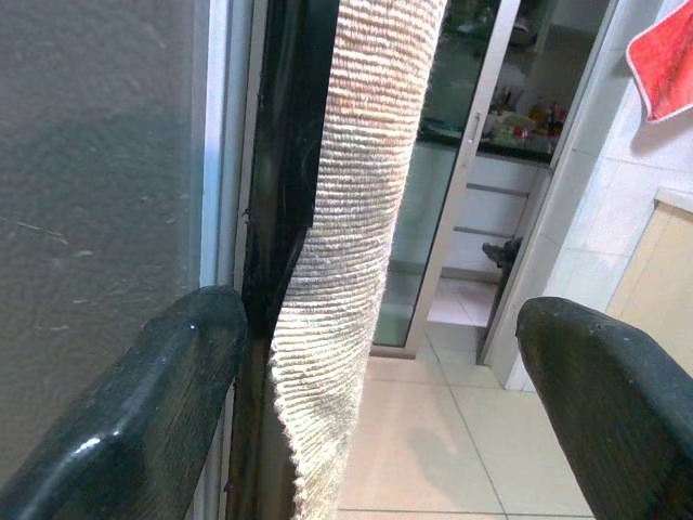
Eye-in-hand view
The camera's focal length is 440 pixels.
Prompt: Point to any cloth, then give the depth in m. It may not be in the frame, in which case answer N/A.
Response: x=347, y=218, 0.088 m

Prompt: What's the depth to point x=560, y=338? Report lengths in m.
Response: 0.085 m

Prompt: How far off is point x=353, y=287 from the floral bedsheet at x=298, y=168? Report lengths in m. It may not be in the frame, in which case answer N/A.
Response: N/A

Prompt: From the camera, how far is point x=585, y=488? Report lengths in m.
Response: 0.077 m

